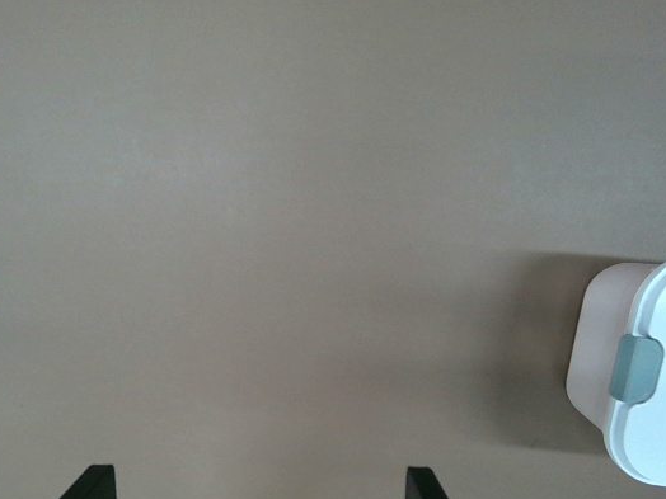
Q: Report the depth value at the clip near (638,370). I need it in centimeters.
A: 46.1
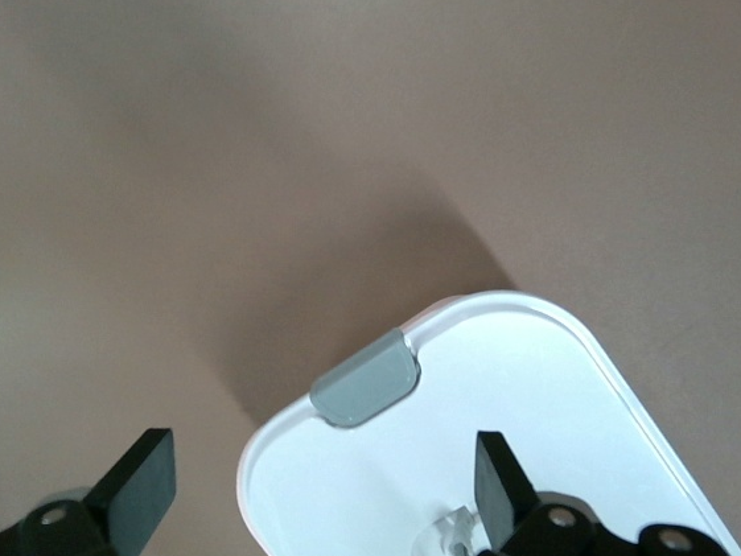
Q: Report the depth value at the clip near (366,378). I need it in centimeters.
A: 28.5
